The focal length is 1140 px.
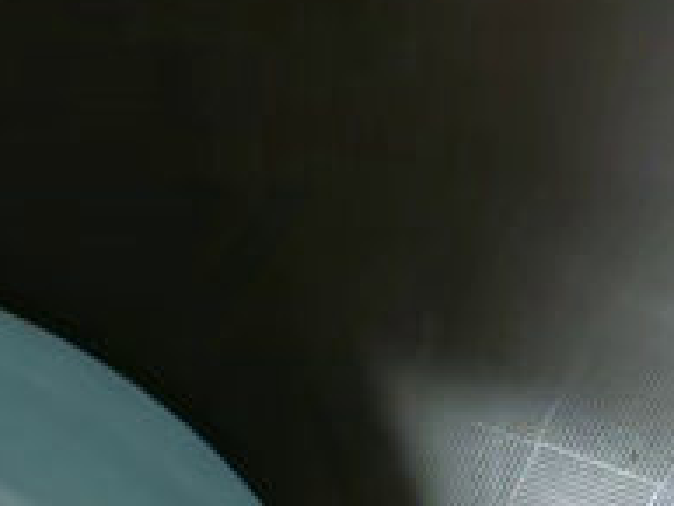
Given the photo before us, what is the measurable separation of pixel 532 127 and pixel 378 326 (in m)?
0.020

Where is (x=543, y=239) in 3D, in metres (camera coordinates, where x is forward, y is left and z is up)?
(0.092, -0.017, 0.001)

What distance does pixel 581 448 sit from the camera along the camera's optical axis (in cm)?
9.8

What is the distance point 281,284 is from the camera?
3.67 inches

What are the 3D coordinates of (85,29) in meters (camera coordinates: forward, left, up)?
(0.088, 0.018, 0.016)

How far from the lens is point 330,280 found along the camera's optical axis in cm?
9.3

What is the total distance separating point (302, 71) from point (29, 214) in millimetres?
24

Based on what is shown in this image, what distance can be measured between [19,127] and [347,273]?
2.7 centimetres

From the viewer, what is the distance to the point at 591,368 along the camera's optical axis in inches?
3.77

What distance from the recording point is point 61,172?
9.1cm

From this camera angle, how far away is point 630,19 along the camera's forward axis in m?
0.088

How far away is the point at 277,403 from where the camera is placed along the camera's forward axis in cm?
9.6

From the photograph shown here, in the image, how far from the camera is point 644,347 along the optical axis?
0.095m

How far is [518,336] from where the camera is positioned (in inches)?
3.73

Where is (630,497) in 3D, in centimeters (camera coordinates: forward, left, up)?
(9.9, -2.7, -2.2)

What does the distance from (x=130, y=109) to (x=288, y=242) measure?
0.016m

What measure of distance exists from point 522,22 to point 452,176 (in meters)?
0.013
